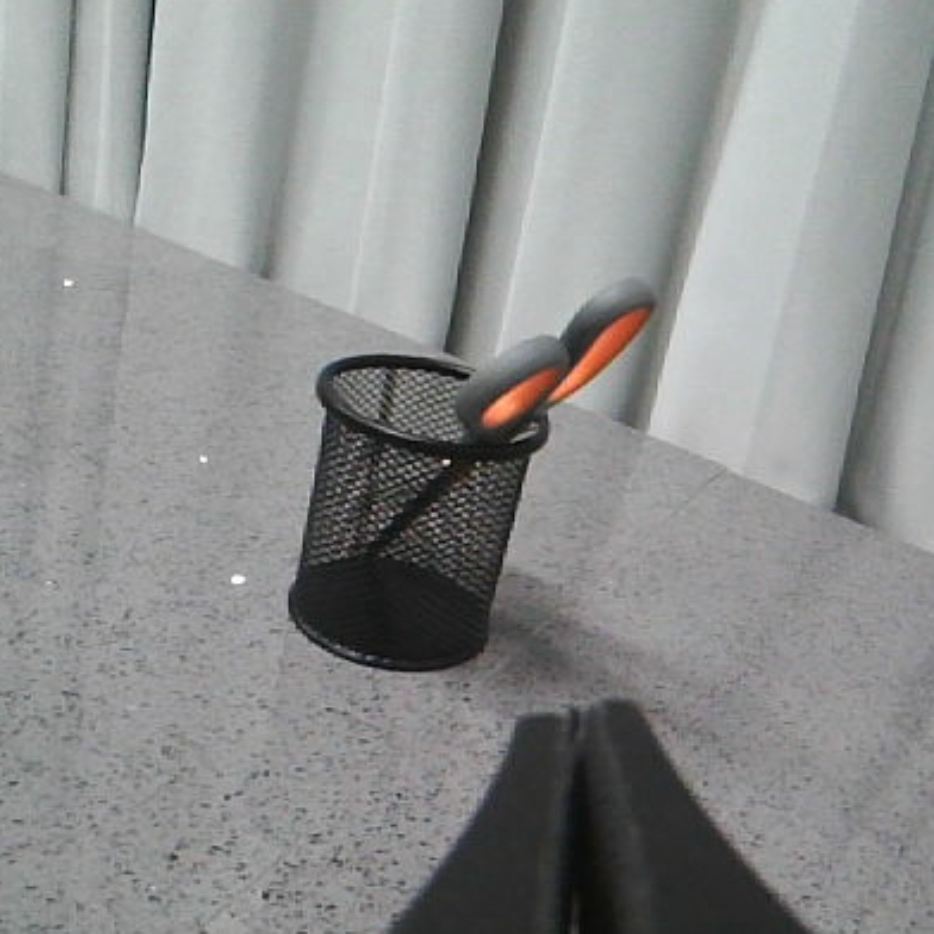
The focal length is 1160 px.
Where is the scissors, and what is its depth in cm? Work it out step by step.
Location: (544, 370)
Opposite edges: (464, 423), (653, 293)
Size in the image = sqrt((653 - 464)^2 + (423 - 293)^2) = 229 px
Actual size: about 7.6 cm
Distance from the camera = focal length * actual size / size in the image = 1160 * 7.6 / 229 = 38.5 cm
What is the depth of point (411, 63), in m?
0.736
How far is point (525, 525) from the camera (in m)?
0.586
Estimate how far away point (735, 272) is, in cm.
70.0
